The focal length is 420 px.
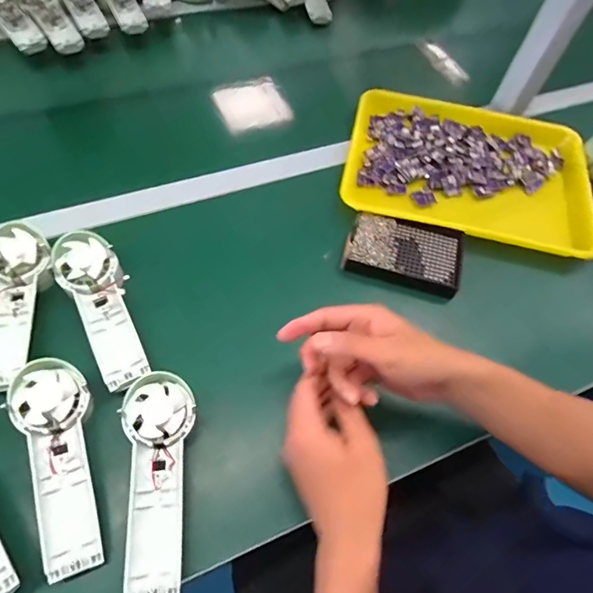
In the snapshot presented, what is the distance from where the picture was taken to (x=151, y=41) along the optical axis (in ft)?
2.447

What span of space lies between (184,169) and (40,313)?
654 mm

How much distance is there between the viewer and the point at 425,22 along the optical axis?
0.852 meters

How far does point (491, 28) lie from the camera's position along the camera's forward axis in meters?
0.807

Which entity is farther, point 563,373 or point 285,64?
point 285,64

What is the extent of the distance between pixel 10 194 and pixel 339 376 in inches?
35.47

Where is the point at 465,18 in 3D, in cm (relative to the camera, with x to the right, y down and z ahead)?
(33.0, -54.5, 82.3)

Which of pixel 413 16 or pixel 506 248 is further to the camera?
pixel 413 16

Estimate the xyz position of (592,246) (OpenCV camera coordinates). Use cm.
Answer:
(36.3, -6.2, 51.6)

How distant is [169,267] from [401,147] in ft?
1.178

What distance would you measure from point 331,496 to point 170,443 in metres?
0.154

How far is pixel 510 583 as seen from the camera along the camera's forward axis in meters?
0.308

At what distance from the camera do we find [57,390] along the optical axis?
1.215ft

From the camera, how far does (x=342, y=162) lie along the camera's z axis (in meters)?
0.578

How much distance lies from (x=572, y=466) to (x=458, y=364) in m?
0.144

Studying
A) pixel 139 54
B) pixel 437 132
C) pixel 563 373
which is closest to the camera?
pixel 563 373

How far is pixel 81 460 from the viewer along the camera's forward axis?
1.226 ft

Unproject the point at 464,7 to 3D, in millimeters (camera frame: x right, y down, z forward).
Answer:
(322, -553, 804)

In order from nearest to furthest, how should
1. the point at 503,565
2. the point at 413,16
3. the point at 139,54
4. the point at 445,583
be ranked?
1. the point at 503,565
2. the point at 445,583
3. the point at 139,54
4. the point at 413,16

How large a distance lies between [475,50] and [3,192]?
1.034 m

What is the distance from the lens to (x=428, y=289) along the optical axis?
1.635ft

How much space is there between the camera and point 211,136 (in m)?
0.959
